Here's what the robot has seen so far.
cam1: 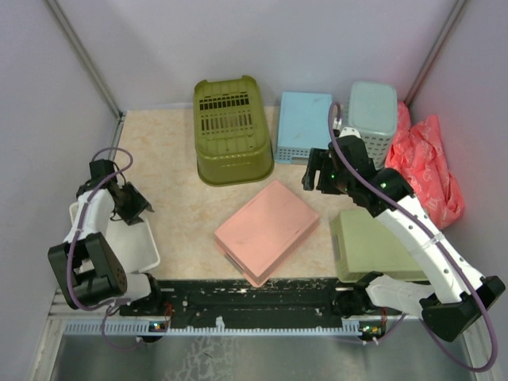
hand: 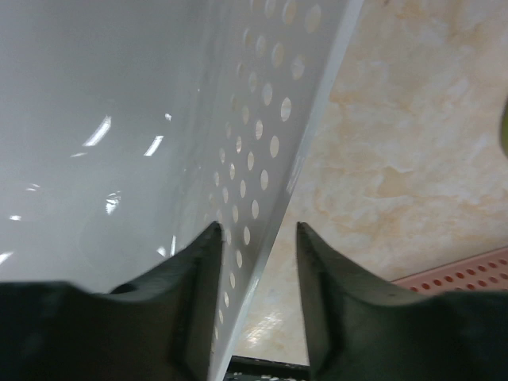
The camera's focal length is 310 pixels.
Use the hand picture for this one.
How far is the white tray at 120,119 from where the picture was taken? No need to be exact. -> about 16cm
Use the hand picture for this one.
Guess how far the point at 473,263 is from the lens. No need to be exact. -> about 34cm
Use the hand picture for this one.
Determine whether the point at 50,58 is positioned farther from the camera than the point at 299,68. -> yes
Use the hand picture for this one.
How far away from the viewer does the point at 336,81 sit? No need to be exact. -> about 18cm
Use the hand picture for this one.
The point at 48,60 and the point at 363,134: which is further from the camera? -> the point at 363,134
